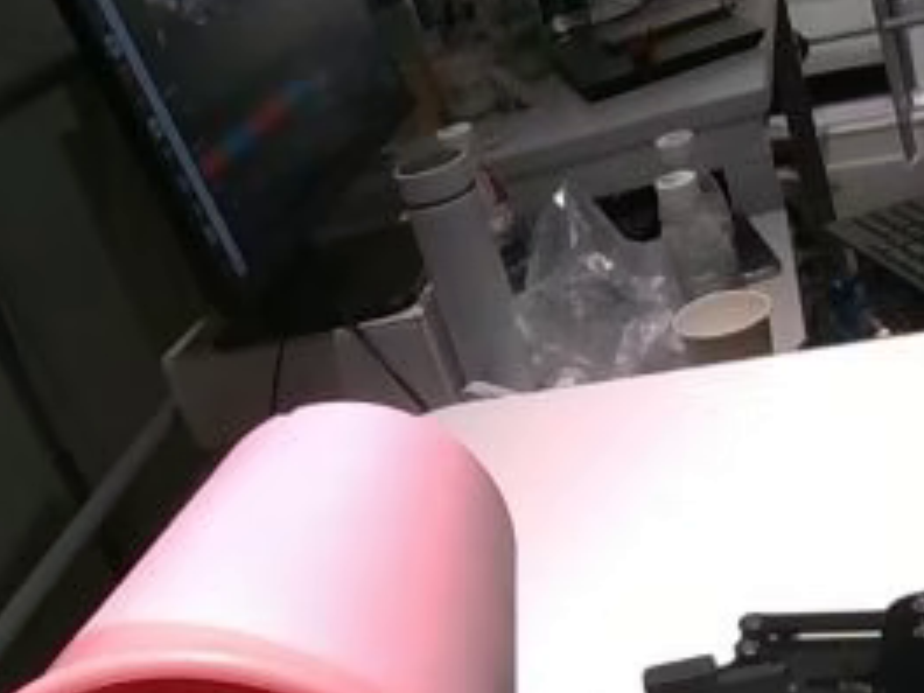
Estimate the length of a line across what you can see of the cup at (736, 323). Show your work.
True span ≈ 6.9 cm
Edge pixels: (678, 332), (771, 319)
Span in pixels = sqrt((771 - 678)^2 + (332 - 319)^2) = 94 px
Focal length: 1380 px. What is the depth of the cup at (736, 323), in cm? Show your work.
Distance from the camera = focal length * true span / span in pixels = 1380 * 6.9 / 94 = 101.3 cm
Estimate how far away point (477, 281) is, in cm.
115.9
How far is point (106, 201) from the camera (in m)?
1.323
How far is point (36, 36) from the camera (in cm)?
162.9
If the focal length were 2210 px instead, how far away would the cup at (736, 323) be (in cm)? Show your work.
Distance from the camera = focal length * true span / span in pixels = 2210 * 6.9 / 94 = 162.2 cm
